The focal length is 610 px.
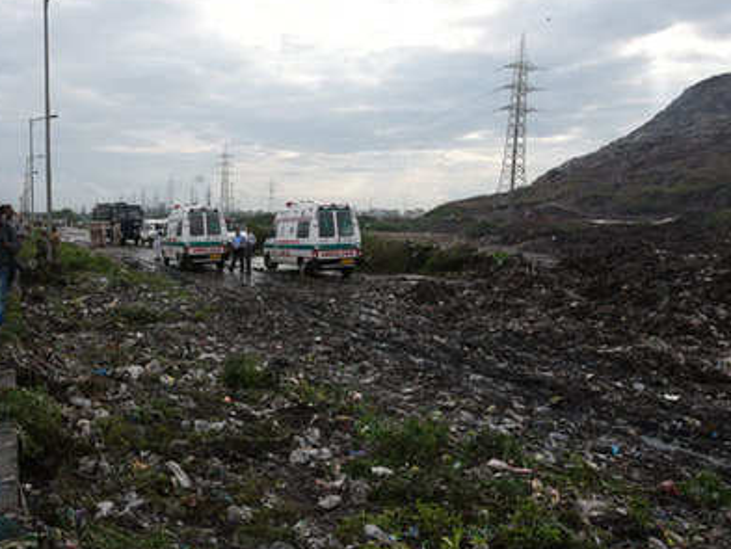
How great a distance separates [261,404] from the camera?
7.63m

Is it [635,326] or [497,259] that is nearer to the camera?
[635,326]

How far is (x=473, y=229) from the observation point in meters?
42.1

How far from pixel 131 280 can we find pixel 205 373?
39.2ft

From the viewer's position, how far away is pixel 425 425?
21.1 feet

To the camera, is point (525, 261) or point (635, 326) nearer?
point (635, 326)

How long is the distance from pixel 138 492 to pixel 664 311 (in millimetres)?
12109

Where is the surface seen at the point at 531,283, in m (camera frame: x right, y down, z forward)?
(4.82, 0.30, 18.48)

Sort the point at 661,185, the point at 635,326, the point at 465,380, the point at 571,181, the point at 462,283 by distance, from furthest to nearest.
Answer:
the point at 571,181
the point at 661,185
the point at 462,283
the point at 635,326
the point at 465,380

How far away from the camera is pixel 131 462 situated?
5432 mm

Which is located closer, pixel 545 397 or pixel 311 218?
pixel 545 397

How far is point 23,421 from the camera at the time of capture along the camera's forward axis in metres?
5.43

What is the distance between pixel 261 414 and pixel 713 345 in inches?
348

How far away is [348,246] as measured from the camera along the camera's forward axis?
2370 centimetres

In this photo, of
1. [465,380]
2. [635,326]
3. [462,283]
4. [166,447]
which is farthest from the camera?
[462,283]

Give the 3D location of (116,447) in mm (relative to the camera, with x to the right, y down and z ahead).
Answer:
(-2454, 1706, 5732)

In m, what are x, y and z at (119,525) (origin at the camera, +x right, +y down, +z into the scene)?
(-1.78, 1.82, 4.21)

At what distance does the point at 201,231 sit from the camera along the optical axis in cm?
2648

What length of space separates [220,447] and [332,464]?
3.84ft

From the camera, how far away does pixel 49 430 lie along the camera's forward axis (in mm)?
5464

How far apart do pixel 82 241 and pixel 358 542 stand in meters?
54.1

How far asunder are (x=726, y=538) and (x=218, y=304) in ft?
42.8

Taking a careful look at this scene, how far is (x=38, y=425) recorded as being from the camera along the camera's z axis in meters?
5.44
